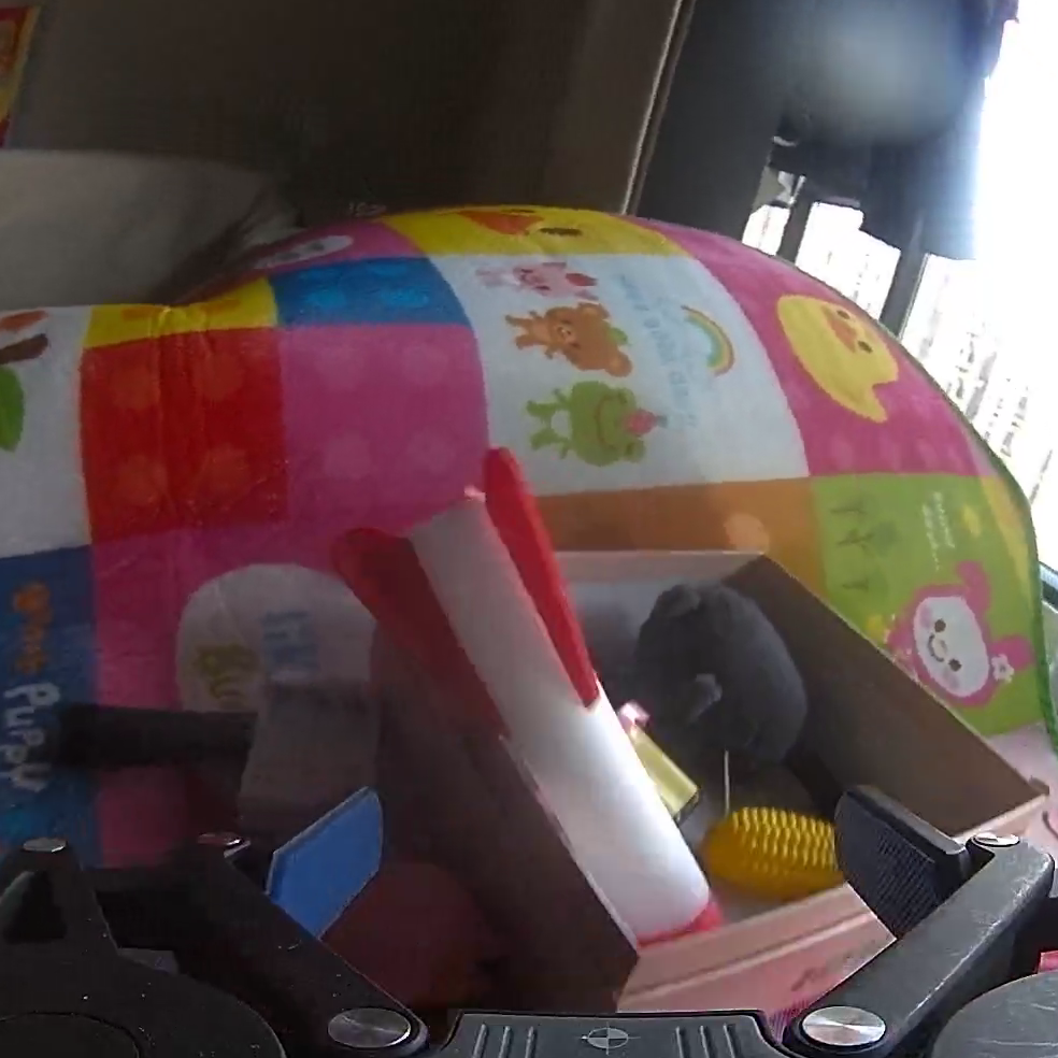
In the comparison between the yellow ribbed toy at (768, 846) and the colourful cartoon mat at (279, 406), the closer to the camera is the yellow ribbed toy.
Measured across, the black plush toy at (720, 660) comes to 0.08 m.
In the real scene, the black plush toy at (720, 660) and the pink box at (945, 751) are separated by 0.10 m, point to point.
